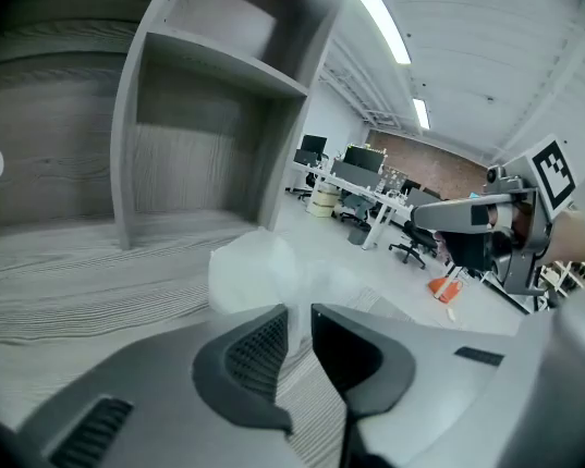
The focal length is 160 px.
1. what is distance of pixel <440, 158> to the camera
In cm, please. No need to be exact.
314
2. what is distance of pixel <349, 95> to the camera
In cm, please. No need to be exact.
286
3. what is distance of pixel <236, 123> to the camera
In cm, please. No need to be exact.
29
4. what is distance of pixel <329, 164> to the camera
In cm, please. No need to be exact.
255
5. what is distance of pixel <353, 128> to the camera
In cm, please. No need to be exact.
387
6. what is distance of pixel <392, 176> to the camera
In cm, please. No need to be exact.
192
